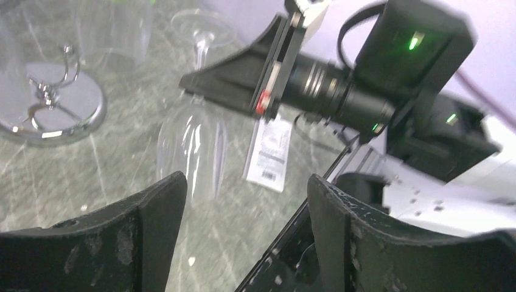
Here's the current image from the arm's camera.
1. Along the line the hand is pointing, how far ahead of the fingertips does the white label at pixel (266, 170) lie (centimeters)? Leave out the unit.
19.5
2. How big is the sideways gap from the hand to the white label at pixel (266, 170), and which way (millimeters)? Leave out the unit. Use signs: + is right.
21
